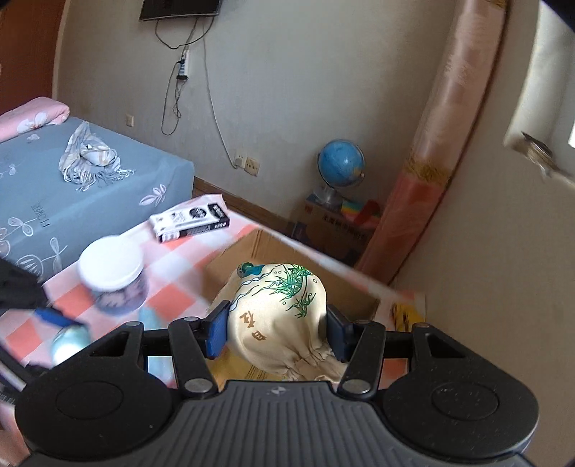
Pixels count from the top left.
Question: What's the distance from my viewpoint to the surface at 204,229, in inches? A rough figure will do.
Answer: 20

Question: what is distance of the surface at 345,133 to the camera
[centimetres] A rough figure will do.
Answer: 114

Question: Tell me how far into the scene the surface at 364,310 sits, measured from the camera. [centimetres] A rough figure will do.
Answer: 39

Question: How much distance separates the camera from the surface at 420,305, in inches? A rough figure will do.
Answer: 19

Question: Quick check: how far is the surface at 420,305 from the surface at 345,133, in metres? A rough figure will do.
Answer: 0.92

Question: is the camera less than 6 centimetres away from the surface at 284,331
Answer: No

